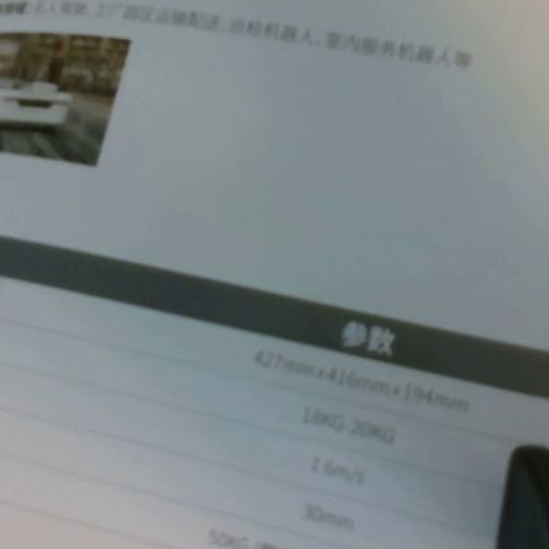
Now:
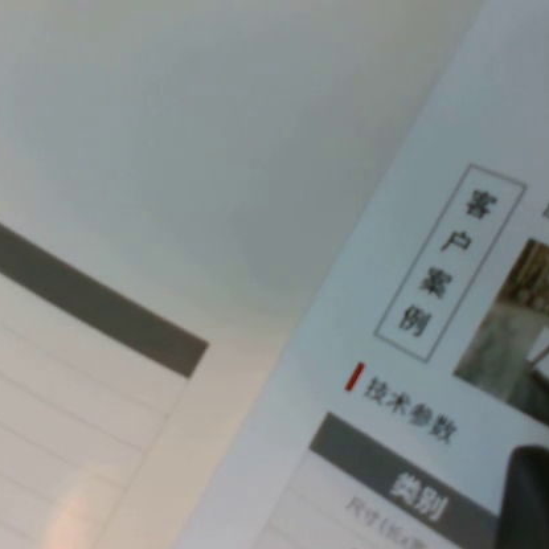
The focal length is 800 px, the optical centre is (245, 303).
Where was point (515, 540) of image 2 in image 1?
on the gripper
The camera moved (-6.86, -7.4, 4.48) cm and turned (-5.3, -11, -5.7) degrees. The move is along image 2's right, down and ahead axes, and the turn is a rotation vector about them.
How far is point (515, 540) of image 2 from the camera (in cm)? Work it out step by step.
Same point in image 1: it moves with the camera, so can't triangulate
Estimated depth ≈ 11.1 cm
